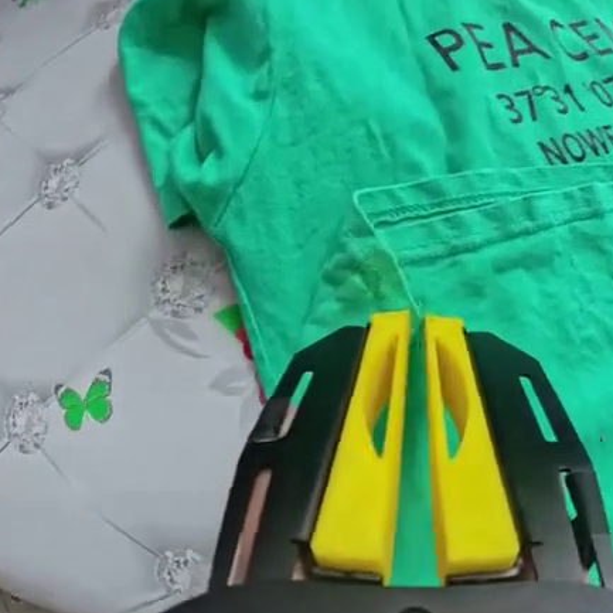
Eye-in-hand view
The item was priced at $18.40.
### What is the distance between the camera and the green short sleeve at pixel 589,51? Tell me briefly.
19.9 centimetres from the camera.

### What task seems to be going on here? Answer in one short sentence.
A green garment with printed lettering seems to be being folded or straightened.

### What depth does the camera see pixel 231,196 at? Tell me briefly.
I'd estimate 19.9 centimetres.

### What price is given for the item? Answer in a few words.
$18.40

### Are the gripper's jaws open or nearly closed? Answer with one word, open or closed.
Closed

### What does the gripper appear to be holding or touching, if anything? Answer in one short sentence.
The gripper's tips appear to be at the edge of a fold in the green fabric.

